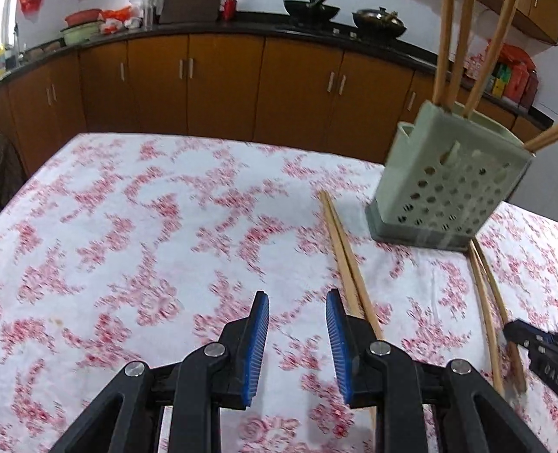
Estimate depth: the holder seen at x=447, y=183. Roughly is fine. 20 centimetres
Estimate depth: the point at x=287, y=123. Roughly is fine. 133 centimetres
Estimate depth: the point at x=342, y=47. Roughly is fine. 103 centimetres
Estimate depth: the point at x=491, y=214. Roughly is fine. 22 centimetres
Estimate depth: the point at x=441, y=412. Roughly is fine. 6 centimetres
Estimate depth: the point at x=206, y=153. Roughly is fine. 32 centimetres
